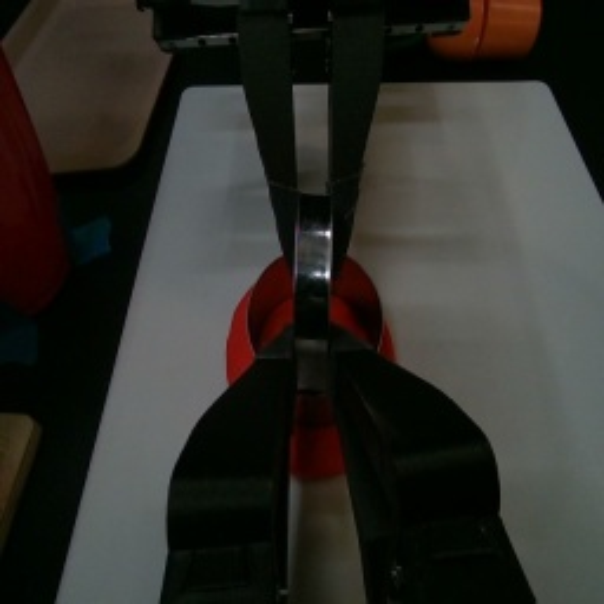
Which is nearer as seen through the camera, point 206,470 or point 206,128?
point 206,470

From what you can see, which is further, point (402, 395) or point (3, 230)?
point (3, 230)

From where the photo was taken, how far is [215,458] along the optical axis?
77 millimetres

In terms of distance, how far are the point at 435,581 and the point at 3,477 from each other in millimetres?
163

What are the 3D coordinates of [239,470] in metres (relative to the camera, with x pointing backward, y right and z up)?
(-0.073, -0.013, -0.025)

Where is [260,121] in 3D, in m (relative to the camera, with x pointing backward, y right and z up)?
(-0.149, -0.018, 0.056)

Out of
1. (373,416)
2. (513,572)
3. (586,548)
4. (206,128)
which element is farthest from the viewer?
(206,128)

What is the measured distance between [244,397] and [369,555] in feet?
0.155

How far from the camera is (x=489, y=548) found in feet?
0.222

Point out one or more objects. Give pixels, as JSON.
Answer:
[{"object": "cutter", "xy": [314, 237]}, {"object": "dough", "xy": [241, 343]}]

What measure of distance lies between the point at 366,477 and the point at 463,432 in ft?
0.129

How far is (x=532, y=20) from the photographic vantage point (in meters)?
0.234

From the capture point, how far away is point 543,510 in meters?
0.144

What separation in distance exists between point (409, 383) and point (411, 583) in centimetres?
4.2

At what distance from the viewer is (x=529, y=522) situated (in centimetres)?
14.2

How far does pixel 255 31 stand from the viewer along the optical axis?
0.465 feet

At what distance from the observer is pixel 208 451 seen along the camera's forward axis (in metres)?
0.079

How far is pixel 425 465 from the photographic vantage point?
72 millimetres
